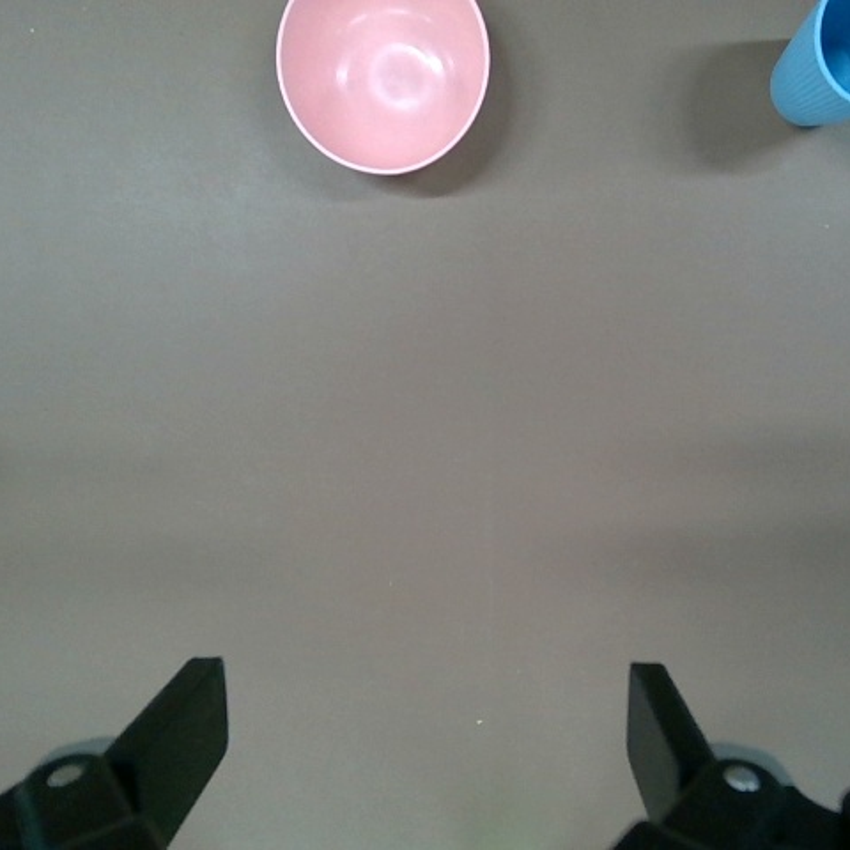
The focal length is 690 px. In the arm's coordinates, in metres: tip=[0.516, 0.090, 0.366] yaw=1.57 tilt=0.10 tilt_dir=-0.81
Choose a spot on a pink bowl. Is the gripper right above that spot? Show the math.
Pink bowl: pixel (381, 78)
Where the gripper would land: (494, 418)
Gap right in the picture ≈ -0.076 m
Gap up in the picture ≈ 0.241 m
Picture right, in the arm's axes = (cos(yaw), sin(yaw)) = (cos(1.57), sin(1.57)) = (0.001, 1.000)
Picture up, in the arm's axes = (-sin(yaw), cos(yaw)) = (-1.000, 0.001)
Move = gap right × picture right + gap up × picture up = -0.076 × (0.001, 1.000) + 0.241 × (-1.000, 0.001) = (-0.241, -0.076) m
Target = tip + move = (0.516, 0.090) + (-0.241, -0.076) = (0.275, 0.014) m
Distance to move = √((-0.241)² + (-0.076)²) = 0.253 m
Lined up (within 0.02 m)? 0.253 ≥ 0.02, so no
